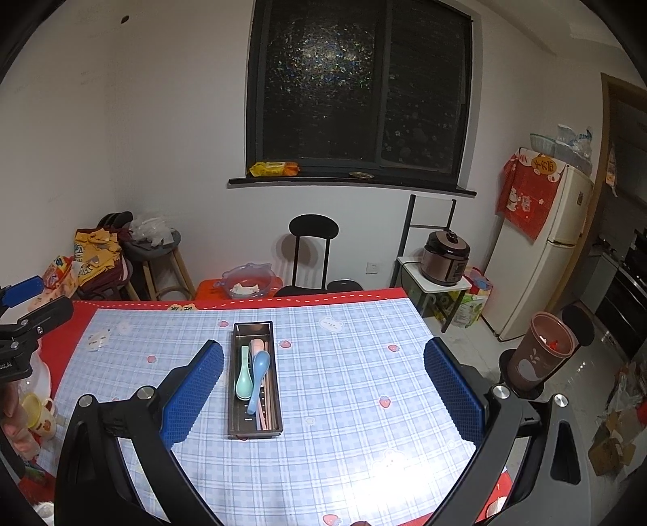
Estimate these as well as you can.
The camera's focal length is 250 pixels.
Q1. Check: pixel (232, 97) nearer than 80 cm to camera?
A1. No.

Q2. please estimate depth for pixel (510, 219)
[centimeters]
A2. 136.8 cm, roughly.

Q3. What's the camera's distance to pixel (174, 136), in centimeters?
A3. The camera is 98.2 cm from pixel (174, 136).

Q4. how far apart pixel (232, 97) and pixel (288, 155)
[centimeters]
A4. Around 46.0 cm.

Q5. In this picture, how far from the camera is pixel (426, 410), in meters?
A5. Approximately 0.435 m.

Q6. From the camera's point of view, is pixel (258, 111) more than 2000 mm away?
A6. No.

